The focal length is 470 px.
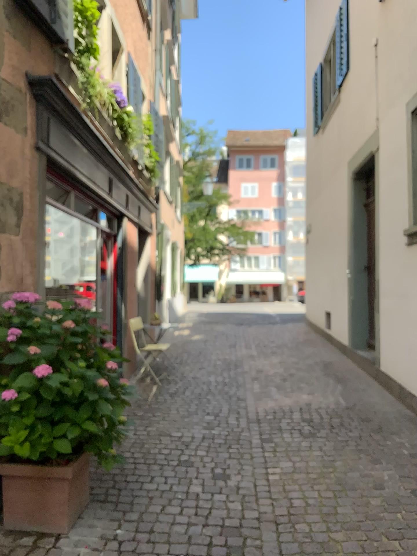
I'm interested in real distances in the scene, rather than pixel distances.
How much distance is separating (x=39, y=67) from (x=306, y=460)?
137 inches

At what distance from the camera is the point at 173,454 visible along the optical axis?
371 centimetres

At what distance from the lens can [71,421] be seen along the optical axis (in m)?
2.55

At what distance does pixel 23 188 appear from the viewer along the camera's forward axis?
293cm

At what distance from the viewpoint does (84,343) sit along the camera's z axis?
10.1 ft

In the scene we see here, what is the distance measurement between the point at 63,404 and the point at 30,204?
1.26 meters

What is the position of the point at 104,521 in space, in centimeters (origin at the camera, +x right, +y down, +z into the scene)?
(-61, 142, 274)

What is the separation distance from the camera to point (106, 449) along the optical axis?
2703mm

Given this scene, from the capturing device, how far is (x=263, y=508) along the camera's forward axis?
2928 millimetres

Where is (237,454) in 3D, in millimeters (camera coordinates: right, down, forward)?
(218, 1416, 3752)

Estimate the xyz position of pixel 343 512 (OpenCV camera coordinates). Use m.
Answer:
(0.81, 1.43, 2.85)

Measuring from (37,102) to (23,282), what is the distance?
47.7 inches

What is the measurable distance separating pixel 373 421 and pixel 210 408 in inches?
63.4

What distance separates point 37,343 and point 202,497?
4.82ft

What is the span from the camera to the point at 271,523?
9.07 ft

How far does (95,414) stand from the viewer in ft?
8.78

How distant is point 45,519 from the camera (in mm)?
2607
